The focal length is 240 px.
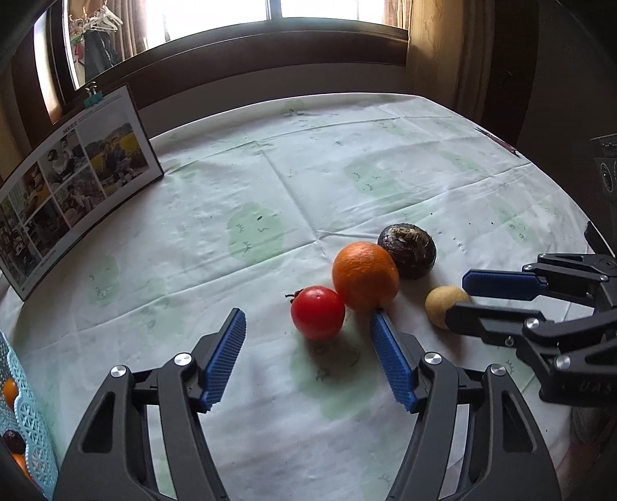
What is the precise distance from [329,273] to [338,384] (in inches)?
2.81

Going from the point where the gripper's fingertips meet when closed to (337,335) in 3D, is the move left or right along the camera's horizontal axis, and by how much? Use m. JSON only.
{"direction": "right", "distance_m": 0.018}

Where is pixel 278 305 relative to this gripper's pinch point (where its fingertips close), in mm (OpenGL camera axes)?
(-16, 3, -11)

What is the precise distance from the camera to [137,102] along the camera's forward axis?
0.408 m

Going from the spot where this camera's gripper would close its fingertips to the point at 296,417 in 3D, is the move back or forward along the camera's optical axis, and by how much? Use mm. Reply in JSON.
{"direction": "back", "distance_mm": 32}

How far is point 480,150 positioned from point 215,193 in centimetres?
38.7

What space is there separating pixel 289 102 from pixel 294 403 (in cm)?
40.8

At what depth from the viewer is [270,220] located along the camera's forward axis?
0.188 meters

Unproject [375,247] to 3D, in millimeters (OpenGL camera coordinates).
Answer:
(36, 3, -122)

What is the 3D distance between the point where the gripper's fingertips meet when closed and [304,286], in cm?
2.3

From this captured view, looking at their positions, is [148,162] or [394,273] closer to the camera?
[394,273]

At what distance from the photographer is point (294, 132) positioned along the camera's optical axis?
29.2 cm

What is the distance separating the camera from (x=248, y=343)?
0.415 feet

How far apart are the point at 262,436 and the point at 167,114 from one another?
68.6 cm

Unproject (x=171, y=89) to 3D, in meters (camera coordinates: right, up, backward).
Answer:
(-0.352, 0.427, -0.434)

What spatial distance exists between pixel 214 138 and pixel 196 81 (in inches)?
13.80

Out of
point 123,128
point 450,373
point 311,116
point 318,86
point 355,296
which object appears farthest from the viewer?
point 318,86

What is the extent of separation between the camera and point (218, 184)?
0.740 ft

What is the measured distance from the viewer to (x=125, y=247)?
179 millimetres

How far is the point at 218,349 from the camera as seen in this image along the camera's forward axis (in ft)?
0.276

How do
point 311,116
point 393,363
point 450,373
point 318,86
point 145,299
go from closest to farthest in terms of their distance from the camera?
point 450,373
point 393,363
point 145,299
point 311,116
point 318,86

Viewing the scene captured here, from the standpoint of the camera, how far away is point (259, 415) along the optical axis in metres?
0.100

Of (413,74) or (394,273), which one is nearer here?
(394,273)

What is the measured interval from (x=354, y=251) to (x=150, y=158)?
0.901 ft

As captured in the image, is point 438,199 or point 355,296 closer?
point 355,296

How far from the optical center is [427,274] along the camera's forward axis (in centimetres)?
14.8

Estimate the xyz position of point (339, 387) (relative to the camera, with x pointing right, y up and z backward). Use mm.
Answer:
(17, -70, -108)
